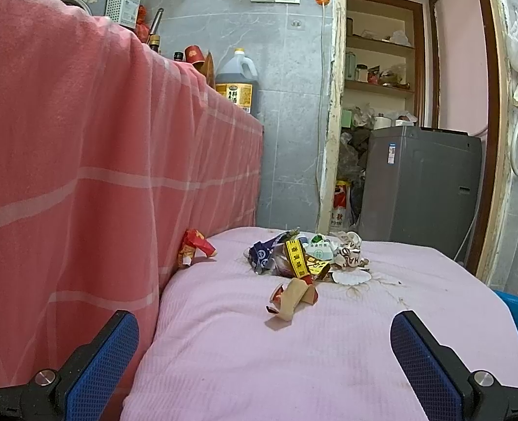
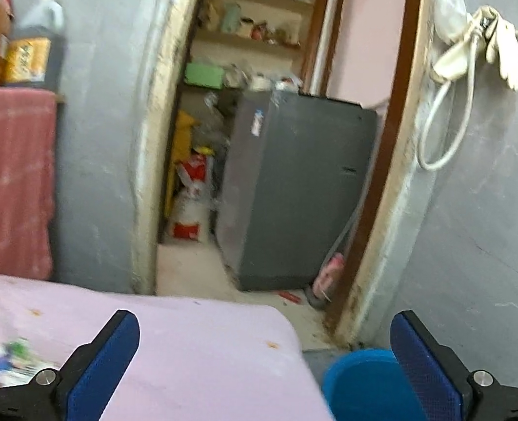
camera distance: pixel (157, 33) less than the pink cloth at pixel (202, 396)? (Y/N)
N
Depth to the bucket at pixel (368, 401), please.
about 17.5in
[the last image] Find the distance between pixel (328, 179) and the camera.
about 47.3in
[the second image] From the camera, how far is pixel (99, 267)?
about 27.6in
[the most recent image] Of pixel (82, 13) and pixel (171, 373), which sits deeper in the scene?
pixel (82, 13)
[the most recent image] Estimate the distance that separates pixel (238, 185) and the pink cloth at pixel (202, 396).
about 45.0in
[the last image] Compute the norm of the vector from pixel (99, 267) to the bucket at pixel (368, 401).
about 27.9in
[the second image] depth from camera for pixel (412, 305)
about 34.2in
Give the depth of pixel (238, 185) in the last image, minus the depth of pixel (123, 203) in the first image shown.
43.9in
